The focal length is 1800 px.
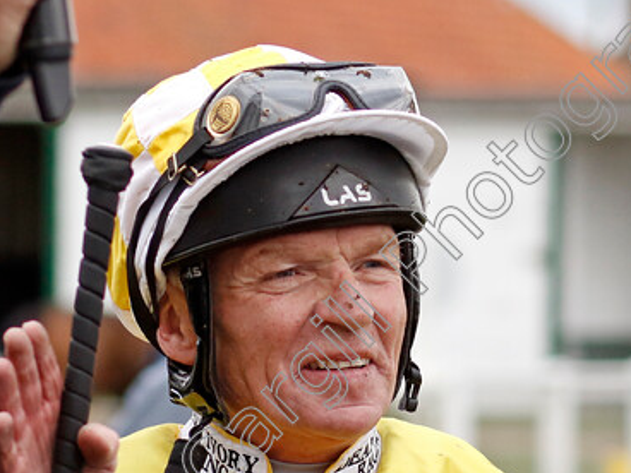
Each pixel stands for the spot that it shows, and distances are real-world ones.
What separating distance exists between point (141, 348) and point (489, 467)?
6.59 meters

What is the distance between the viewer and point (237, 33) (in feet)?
75.1

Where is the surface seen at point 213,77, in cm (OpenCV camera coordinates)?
(-15, -23, 259)

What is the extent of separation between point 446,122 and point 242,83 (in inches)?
609

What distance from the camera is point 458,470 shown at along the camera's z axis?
2535 mm

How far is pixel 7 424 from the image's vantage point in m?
1.94

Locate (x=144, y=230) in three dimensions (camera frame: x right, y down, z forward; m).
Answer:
(-0.24, -0.01, 2.55)

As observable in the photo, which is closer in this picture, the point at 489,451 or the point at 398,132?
the point at 398,132

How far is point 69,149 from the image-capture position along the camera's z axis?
18.3m

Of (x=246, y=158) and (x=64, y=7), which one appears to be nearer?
(x=64, y=7)

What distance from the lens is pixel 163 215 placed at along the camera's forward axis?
2513 mm

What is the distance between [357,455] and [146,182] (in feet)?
1.60

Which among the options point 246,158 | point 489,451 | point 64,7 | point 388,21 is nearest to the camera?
point 64,7

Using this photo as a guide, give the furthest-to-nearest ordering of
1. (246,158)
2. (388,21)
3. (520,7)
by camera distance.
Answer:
(520,7), (388,21), (246,158)

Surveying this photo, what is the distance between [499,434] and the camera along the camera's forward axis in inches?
535

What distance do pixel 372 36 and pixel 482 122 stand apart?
7484 mm

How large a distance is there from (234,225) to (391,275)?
241 millimetres

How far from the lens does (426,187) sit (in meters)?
2.66

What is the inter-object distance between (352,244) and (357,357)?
0.52 ft

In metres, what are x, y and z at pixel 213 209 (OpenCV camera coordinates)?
(-0.14, -0.04, 2.49)

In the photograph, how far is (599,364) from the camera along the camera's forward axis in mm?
15844

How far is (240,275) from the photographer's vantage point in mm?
2517

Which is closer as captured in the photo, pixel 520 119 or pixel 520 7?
pixel 520 119
